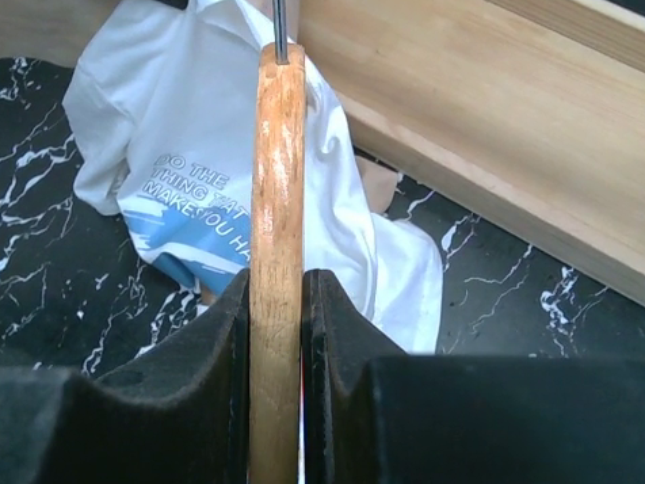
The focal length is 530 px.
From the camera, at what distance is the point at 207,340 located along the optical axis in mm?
91

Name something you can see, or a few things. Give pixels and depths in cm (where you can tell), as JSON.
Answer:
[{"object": "shirt", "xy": [171, 118], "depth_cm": 39.1}, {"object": "wood hanger", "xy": [275, 159]}]

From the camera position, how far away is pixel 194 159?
1.412 feet

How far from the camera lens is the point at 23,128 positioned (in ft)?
1.786

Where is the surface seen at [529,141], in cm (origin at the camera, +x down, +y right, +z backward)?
(-9.7, 20.0, -51.4)

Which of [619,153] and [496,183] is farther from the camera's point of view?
[619,153]

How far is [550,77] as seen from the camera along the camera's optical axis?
53.4 cm

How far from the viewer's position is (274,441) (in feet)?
0.349

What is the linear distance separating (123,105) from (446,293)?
0.307 meters

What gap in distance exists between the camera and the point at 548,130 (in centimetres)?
51.7

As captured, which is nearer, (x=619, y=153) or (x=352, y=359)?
(x=352, y=359)

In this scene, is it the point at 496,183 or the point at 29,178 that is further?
the point at 29,178

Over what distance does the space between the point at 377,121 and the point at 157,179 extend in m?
0.197

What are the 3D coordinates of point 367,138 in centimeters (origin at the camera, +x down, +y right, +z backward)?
(-9.6, 4.2, -49.5)

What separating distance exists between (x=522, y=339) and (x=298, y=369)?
39.8cm

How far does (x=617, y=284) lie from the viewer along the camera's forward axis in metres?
0.460

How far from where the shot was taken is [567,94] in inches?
20.78

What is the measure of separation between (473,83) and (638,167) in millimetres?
175
